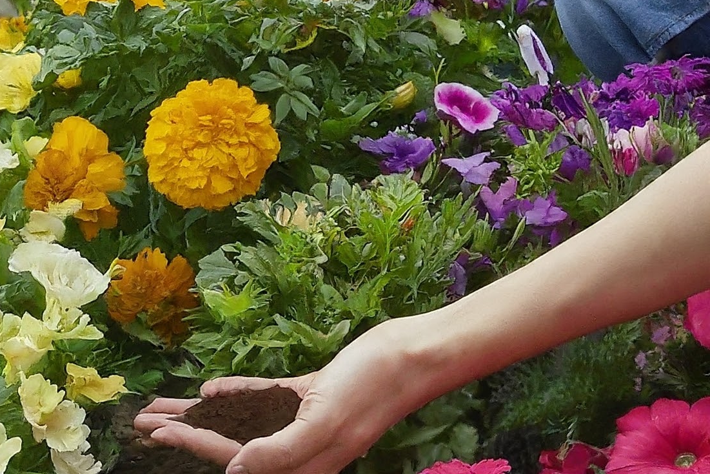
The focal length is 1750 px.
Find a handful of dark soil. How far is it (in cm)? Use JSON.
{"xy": [244, 414], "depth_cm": 102.1}
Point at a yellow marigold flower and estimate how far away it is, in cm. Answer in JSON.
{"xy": [210, 144], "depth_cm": 108.7}
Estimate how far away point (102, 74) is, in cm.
116.9
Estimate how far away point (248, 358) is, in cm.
106.4
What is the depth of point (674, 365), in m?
1.04
